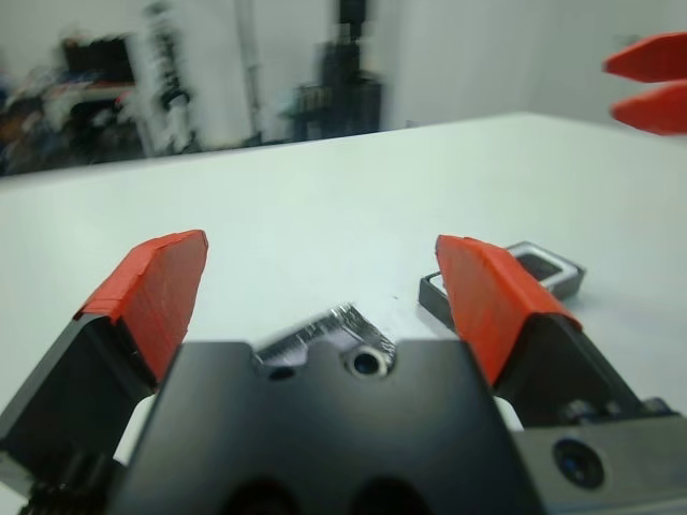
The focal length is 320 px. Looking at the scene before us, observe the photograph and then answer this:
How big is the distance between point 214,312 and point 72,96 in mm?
3146

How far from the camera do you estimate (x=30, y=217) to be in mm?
401

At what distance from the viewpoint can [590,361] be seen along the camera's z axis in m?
0.06

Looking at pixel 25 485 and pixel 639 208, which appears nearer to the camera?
pixel 25 485

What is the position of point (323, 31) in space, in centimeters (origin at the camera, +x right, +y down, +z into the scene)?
(0.5, -192.1, 259.5)

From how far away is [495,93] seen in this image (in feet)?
7.09

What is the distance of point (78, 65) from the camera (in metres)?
2.34

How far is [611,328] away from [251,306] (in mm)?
253

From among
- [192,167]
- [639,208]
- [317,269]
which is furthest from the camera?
[192,167]

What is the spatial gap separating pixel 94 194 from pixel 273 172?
254 mm

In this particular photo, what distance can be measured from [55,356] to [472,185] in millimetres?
483

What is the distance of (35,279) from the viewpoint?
0.29 metres

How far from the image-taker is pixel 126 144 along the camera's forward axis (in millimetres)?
2696

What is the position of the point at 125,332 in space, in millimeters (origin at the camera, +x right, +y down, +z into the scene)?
(-47, 15, 76)

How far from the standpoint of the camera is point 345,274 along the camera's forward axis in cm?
27.7

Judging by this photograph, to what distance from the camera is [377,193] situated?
0.42 m

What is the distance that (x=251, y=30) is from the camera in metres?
2.52

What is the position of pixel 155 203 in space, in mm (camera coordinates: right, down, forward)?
(-219, -87, 421)

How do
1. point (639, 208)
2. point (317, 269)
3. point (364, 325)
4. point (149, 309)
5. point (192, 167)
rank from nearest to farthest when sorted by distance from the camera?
point (149, 309) → point (364, 325) → point (317, 269) → point (639, 208) → point (192, 167)

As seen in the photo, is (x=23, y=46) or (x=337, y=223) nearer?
(x=337, y=223)

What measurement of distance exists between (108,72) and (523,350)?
321.7 centimetres

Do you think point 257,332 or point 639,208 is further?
point 639,208

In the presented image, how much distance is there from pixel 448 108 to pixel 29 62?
10.635 ft
